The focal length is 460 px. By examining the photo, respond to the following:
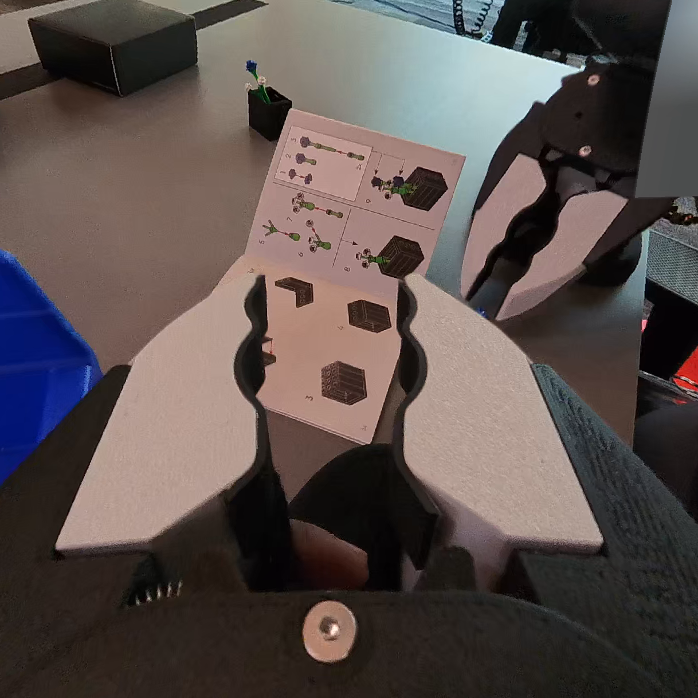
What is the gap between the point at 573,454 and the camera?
0.250 feet

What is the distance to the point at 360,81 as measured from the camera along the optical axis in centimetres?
51.9

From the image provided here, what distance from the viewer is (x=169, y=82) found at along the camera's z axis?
45.7 centimetres

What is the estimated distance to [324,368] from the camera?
10.12 inches

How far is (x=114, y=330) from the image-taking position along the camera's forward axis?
25.6 cm

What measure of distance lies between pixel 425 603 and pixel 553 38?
234.4 centimetres

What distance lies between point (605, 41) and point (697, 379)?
126.2cm

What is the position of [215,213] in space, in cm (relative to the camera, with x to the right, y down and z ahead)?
(-10.0, -10.2, 33.3)

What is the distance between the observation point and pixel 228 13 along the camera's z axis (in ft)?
2.011

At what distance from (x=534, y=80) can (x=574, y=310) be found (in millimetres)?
431

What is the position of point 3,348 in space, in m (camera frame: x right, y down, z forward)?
(-0.131, -0.001, 0.171)

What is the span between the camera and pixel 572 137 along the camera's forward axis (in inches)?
10.08

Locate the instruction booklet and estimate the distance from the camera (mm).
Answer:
(355, 240), 293 mm

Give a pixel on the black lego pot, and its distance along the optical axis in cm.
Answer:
[269,115], 39.0 cm

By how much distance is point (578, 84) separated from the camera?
256 mm
